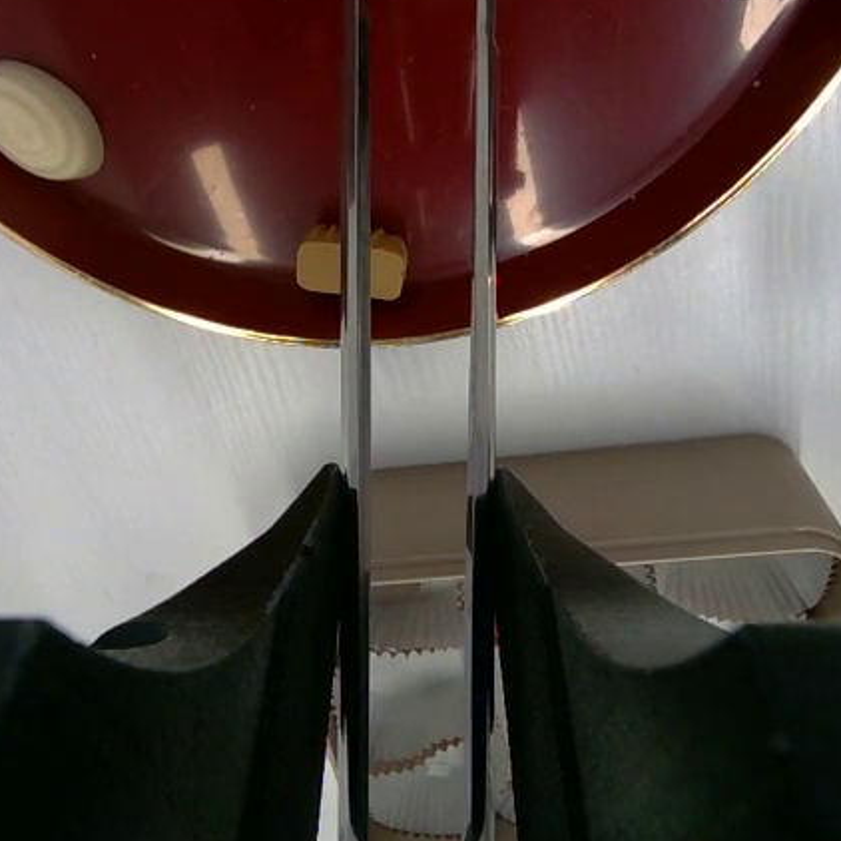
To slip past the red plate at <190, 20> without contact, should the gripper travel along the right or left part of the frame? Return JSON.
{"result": "right"}

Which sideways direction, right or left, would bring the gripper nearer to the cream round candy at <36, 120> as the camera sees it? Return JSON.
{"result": "left"}

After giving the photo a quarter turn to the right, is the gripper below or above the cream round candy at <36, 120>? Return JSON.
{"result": "below"}

